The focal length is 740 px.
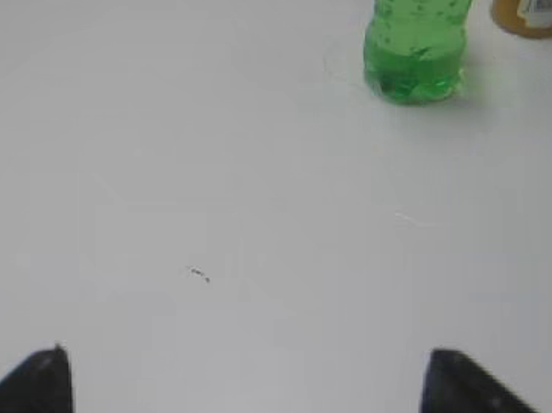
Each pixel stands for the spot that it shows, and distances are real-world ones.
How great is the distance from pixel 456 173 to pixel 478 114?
0.052 meters

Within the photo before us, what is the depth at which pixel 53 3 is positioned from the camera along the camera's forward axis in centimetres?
55.5

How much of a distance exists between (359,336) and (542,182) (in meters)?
0.146

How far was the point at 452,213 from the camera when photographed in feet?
1.386

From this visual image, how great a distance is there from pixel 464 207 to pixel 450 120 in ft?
0.224

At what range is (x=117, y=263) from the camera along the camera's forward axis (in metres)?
0.406

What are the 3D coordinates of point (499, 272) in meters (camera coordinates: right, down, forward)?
(0.116, 0.034, 0.398)

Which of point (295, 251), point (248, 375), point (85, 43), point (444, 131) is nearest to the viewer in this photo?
point (248, 375)

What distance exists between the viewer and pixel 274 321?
0.382 meters

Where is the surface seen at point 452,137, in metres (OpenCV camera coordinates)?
(0.106, -0.042, 0.459)

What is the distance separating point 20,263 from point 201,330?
0.112 m

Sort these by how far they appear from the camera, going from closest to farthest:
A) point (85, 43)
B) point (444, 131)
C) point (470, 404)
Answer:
point (470, 404)
point (444, 131)
point (85, 43)

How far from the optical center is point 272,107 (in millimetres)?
479

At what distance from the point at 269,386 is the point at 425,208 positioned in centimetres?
13.8

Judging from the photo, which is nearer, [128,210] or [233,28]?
[128,210]

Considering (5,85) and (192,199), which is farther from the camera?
(5,85)

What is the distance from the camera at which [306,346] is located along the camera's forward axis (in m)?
0.372

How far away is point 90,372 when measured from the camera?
0.365 meters

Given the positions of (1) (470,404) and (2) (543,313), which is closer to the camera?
(1) (470,404)

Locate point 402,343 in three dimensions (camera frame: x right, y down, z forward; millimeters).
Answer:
(62, 68, 373)

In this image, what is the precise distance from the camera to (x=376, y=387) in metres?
0.358

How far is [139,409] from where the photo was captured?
0.353m

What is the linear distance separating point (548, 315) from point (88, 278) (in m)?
0.237
